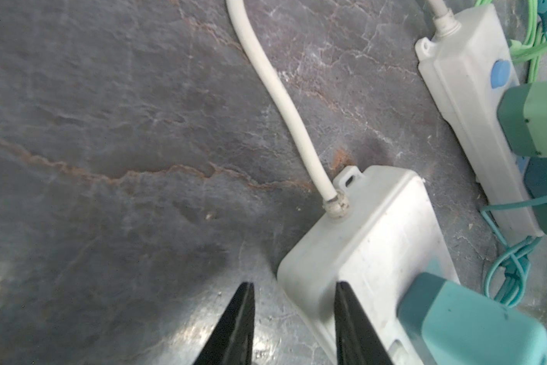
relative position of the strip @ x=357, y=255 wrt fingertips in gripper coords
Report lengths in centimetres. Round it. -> 3 centimetres to the right, then 1 centimetre up, then 1 centimetre forward
